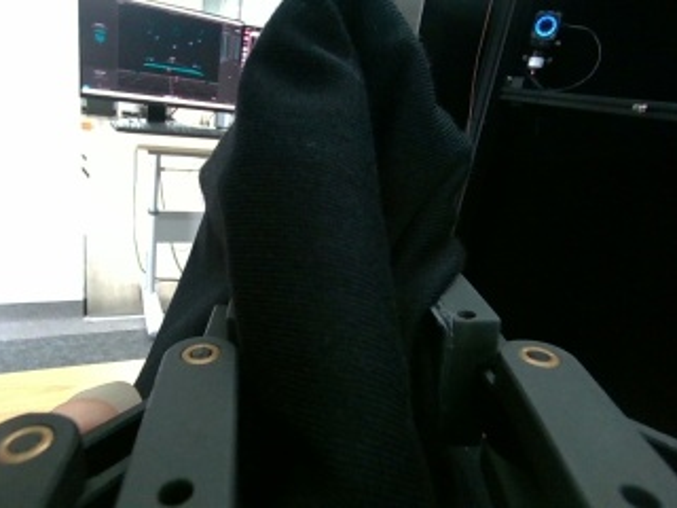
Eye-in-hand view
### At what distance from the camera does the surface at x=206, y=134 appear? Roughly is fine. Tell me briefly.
Around 1.8 meters.

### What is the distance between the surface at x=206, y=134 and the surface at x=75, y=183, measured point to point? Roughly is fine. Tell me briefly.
About 0.5 meters apart.

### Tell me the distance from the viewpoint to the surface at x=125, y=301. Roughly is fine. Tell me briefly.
Its depth is about 1.9 meters.

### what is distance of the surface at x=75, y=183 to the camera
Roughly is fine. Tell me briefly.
The depth is 1.6 meters.

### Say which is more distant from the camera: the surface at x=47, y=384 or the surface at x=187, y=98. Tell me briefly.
The surface at x=187, y=98 is further.

